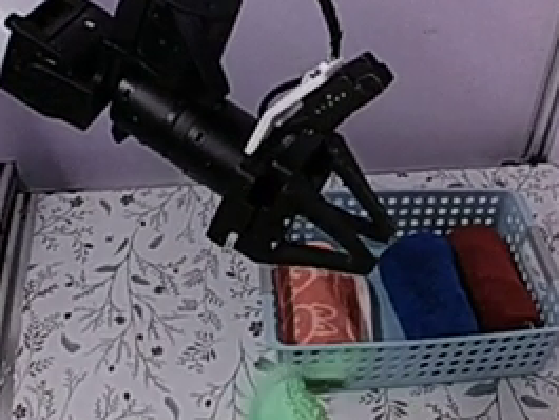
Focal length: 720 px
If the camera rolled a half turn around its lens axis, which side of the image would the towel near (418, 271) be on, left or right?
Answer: Left.
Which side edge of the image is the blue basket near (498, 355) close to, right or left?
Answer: Right.
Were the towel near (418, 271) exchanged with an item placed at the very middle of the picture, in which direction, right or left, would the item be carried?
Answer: Right.
